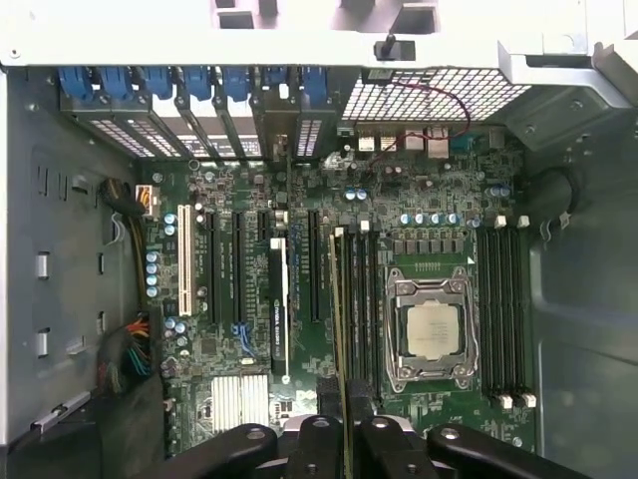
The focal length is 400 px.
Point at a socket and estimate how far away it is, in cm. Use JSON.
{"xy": [431, 334], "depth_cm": 32.4}
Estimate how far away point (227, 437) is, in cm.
10.1
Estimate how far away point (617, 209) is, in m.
0.249
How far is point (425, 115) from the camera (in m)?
0.285
